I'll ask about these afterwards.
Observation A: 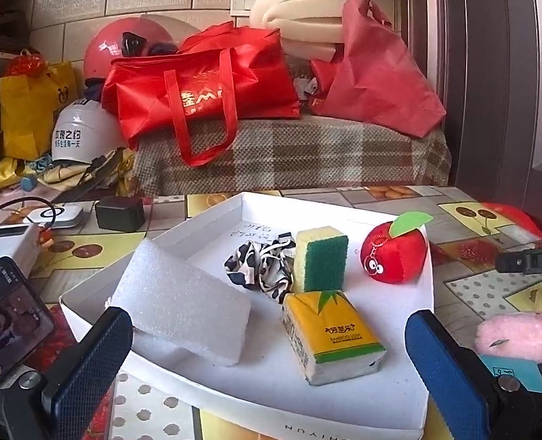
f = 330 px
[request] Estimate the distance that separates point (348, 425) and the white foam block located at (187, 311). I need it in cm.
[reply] 11.2
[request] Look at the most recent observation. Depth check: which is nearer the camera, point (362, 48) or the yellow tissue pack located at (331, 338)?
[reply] yellow tissue pack located at (331, 338)
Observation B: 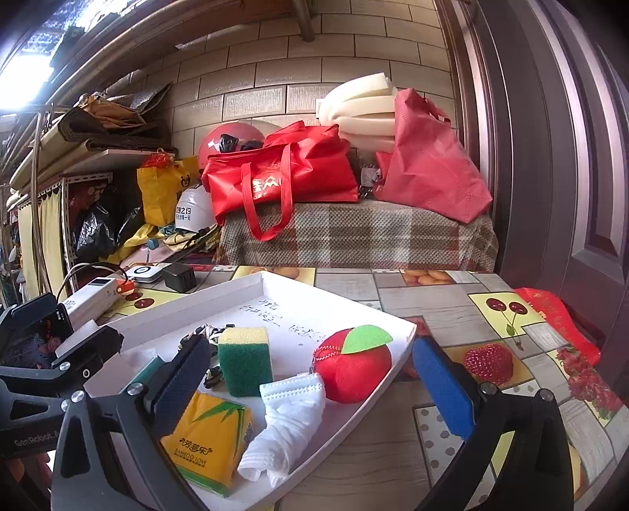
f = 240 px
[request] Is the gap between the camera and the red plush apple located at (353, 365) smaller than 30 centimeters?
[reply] yep
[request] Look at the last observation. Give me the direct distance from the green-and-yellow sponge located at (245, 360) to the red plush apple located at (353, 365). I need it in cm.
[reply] 8.4
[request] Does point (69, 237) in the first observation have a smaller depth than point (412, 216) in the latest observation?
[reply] yep
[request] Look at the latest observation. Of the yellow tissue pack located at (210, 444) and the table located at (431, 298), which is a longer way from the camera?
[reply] table
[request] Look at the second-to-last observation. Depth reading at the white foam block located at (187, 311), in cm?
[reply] 18.7
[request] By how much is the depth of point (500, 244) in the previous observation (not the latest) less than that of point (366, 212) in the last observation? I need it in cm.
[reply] 14.7
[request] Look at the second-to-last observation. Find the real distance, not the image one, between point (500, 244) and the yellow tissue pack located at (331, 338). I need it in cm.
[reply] 36.9
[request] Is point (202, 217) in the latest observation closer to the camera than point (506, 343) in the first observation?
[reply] nope
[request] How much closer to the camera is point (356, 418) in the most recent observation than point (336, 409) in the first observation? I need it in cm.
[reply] 3.6
